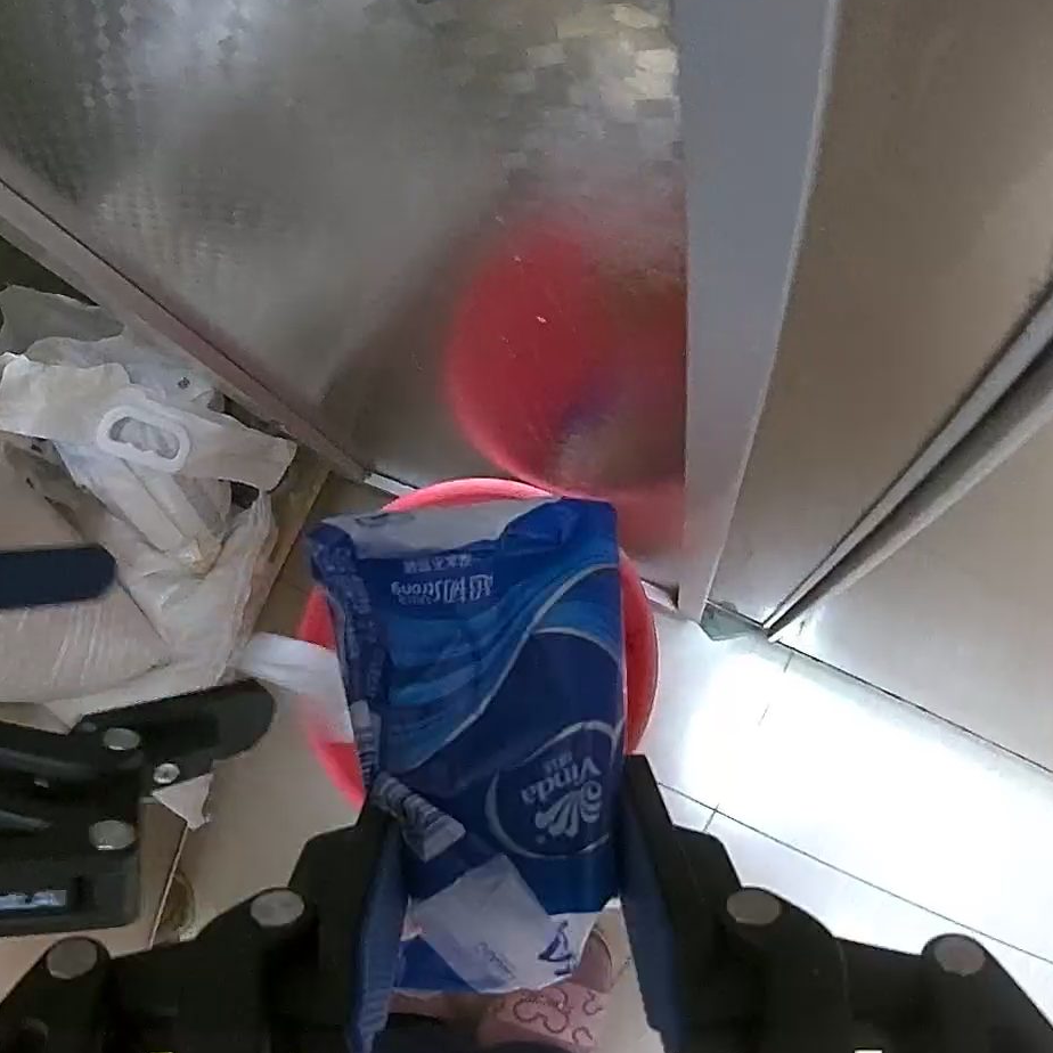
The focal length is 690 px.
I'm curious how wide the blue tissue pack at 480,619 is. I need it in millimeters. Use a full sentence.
The blue tissue pack at 480,619 is approximately 43 millimeters in width.
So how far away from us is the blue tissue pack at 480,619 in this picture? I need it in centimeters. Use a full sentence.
The range from the camera to the blue tissue pack at 480,619 is 11.0 centimeters.
